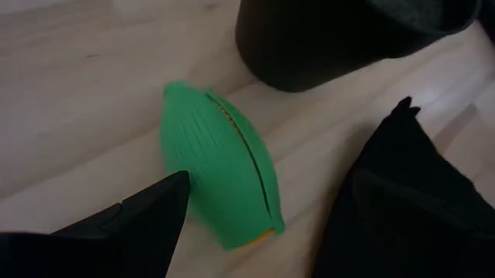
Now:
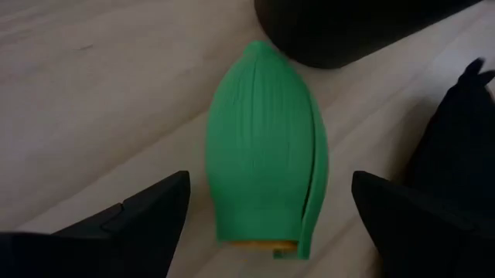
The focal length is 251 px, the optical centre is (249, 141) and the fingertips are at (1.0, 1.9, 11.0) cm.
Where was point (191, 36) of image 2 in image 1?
[180, 55]
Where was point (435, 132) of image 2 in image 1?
[367, 152]
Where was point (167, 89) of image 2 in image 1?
[154, 96]
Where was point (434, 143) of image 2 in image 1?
[365, 161]
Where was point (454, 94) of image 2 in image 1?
[387, 123]
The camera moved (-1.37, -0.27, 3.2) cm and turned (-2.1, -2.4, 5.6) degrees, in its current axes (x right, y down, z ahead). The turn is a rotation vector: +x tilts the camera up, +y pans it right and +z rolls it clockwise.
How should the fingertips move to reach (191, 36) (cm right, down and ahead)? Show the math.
Match in image 1: (180, 55)
Lens distortion: small
Corrected for the turn = (180, 55) rotated by (2.1, 2.4, -5.6) degrees = (182, 52)
Parallax in y = 52 - 36 = 16 px
Pixels from centre = 52 - 141 = -89 px
Depth = (focal length * move down - pixels from centre * move ahead) / parallax = (251 * (-0.27) - (-89) * 3.2) / 16 = (-67.77 - (-284.8)) / 16 = 217.03 / 16 = 13.6 cm
Right of the camera = (x - centre x) * depth / focal length = (191 - 249) * 13.6 / 251 = -3.1 cm
Down from the camera = (y - centre y) * depth / focal length = (36 - 141) * 13.6 / 251 = -5.7 cm
Offset = (right, down, depth) - fingertips = (-3.1, -5.7, 13.6) - (1.0, 1.9, 11.0) = (-4.1, -7.6, 2.6) cm
Between the fingers? no
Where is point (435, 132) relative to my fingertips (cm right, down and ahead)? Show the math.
Match in image 1: (367, 152)
Lens distortion: small
Corrected for the turn = (367, 152) rotated by (2.1, 2.4, -5.6) degrees = (380, 131)
Parallax in x = 380 - 435 = -55 px
Pixels from centre = 380 - 249 = 131 px
Depth = (focal length * move right - pixels from centre * move ahead) / parallax = (251 * (-1.37) - 131 * 3.2) / (-55) = (-343.87 - 419.2) / (-55) = -763.07 / (-55) = 13.9 cm
Right of the camera ~ 10.5 cm
Down from the camera ~ -0.5 cm
Offset = (right, down, depth) - fingertips = (10.5, -0.5, 13.9) - (1.0, 1.9, 11.0) = (9.5, -2.4, 2.9) cm
Between the fingers? no
